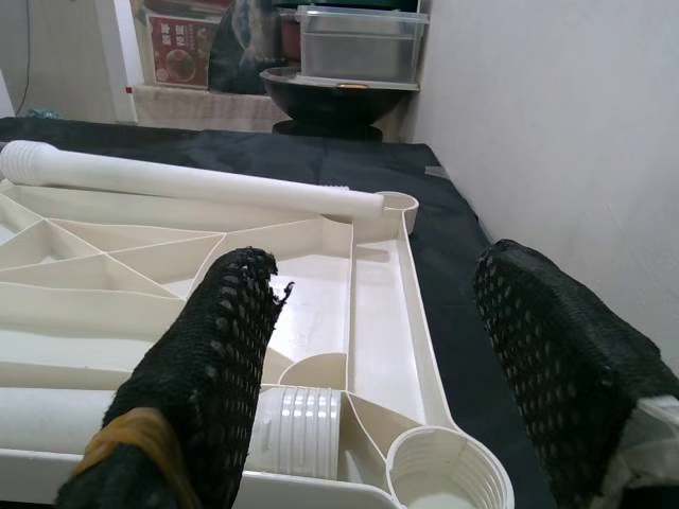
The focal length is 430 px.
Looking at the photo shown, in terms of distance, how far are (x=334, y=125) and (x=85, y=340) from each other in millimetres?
792

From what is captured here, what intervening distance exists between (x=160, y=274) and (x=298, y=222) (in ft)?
0.408

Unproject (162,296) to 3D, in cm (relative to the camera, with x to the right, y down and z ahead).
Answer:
(-12.4, 3.1, 30.4)

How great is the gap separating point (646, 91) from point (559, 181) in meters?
0.097

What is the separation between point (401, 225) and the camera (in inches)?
15.93

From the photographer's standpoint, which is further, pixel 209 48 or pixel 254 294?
pixel 209 48

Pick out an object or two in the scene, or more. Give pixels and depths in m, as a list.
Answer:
- empty socket (446, 483): 0.196 m

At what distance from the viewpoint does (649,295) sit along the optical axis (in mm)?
248

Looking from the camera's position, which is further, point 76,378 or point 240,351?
point 76,378

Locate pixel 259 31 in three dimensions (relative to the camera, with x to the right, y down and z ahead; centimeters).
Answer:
(-21.8, -62.0, 119.5)

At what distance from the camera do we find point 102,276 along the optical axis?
1.046 ft

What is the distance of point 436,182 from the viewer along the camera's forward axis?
0.603 m

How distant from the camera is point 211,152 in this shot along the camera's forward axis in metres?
0.675

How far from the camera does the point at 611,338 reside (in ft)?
0.203

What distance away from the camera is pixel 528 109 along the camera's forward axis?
1.345 ft

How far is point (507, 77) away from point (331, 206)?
9.83 inches

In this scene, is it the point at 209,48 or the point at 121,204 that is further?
the point at 209,48

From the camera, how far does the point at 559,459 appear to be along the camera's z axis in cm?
6.8
